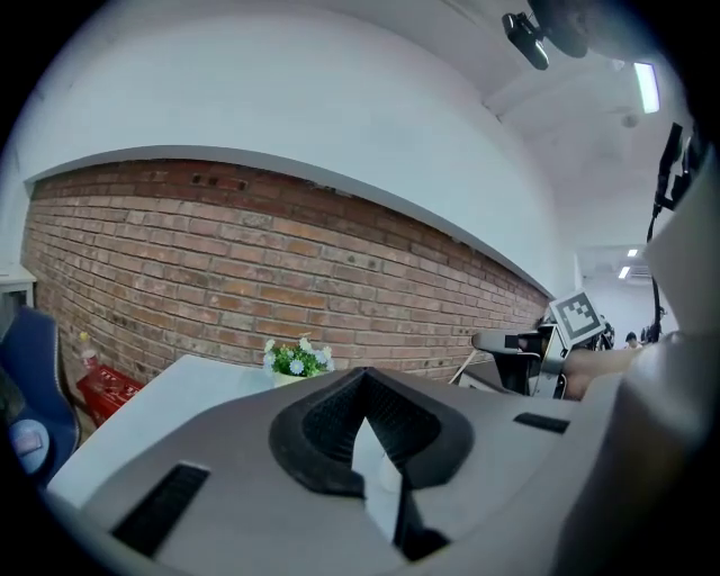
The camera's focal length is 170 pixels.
Next, the distance between point x=316, y=246 and point x=370, y=357.
a. 33.6 centimeters
b. 47.4 centimeters
c. 23.8 centimeters
b.
depth of point x=316, y=246
a. 56.8 centimeters
b. 85.0 centimeters
c. 127.0 centimeters
a.
What's the camera's distance to point x=482, y=356?
a. 92.8 centimeters
b. 131.9 centimeters
c. 65.3 centimeters
a.
How far into the scene is point x=442, y=411, counting from the camera?
a. 4.0 centimeters
b. 2.0 centimeters
c. 5.6 centimeters
d. 2.8 centimeters
c.
